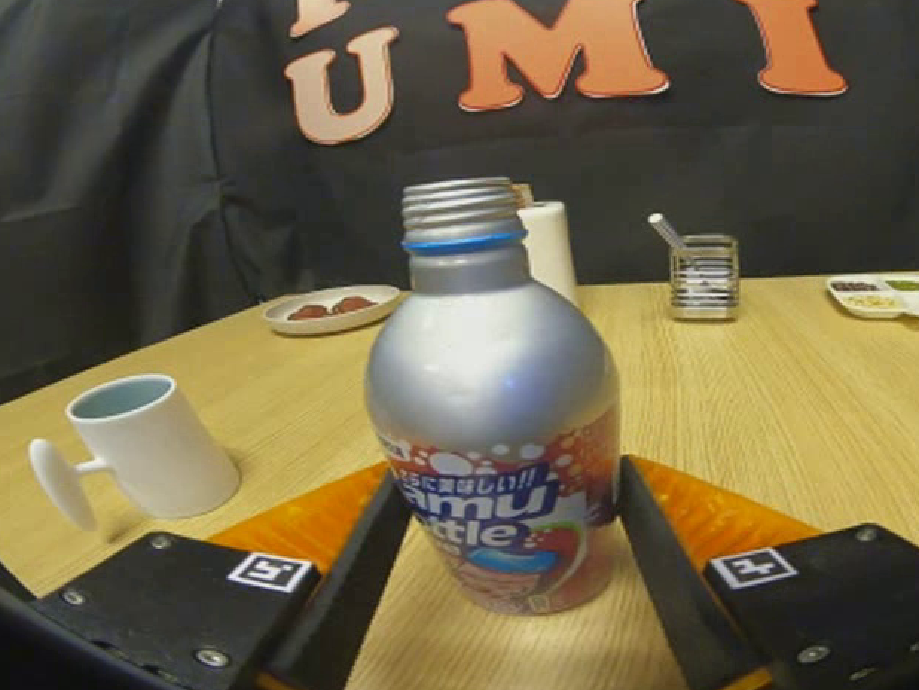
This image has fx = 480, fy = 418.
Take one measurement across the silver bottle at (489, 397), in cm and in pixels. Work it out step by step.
Real size ≈ 6.2 cm
Edges: (368, 400), (618, 394)
Apparent size = √((618 − 368)² + (400 − 394)²) = 250 px
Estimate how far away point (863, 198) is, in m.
0.65
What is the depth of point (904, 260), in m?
0.65
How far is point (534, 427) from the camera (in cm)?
10.3
